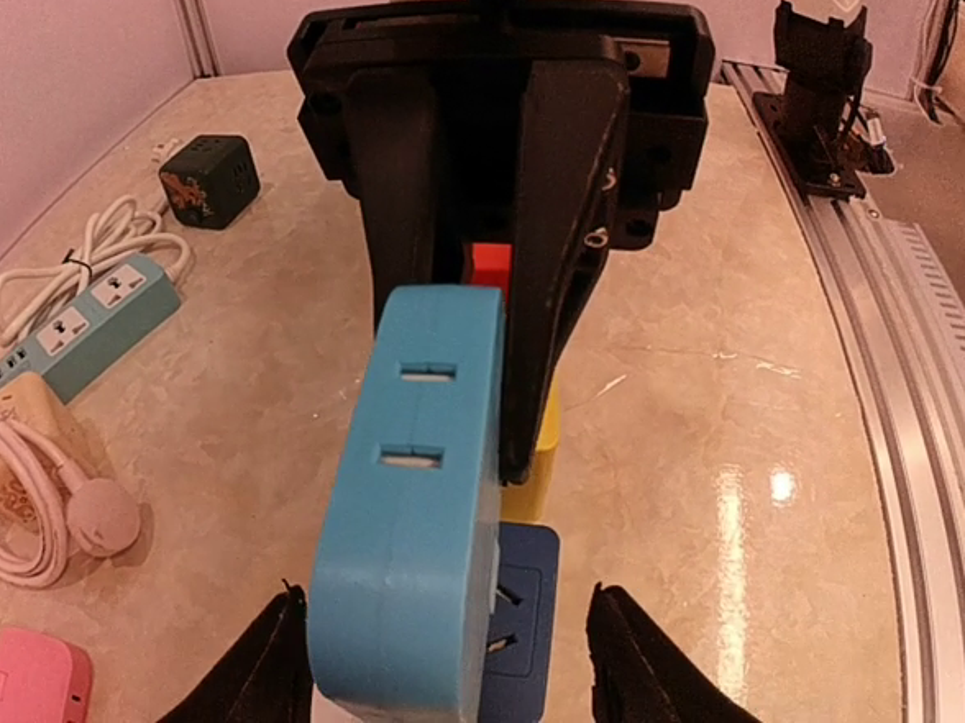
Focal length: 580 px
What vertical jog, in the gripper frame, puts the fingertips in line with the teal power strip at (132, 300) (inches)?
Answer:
Down by 1.7 inches.
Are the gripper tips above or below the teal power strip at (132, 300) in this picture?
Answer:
Below.
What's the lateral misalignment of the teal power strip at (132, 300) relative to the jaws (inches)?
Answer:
Left by 7.9 inches.
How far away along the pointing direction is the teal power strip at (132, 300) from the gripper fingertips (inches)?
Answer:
9.9 inches.
